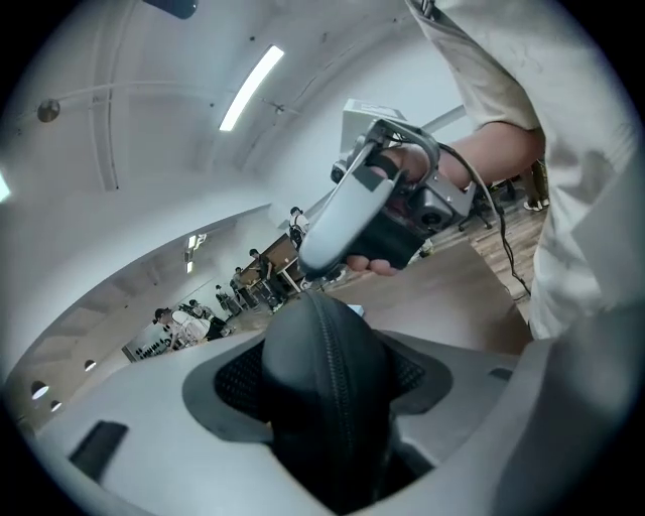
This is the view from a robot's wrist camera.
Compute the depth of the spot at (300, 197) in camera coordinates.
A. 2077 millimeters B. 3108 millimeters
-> B
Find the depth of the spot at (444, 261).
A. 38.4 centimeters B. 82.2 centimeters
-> A
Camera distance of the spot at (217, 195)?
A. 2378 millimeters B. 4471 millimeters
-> A
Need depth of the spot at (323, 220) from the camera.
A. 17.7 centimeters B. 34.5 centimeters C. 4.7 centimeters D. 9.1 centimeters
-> D
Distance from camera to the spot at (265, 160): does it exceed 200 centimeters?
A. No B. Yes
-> B
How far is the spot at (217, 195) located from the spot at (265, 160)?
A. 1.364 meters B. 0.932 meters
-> A
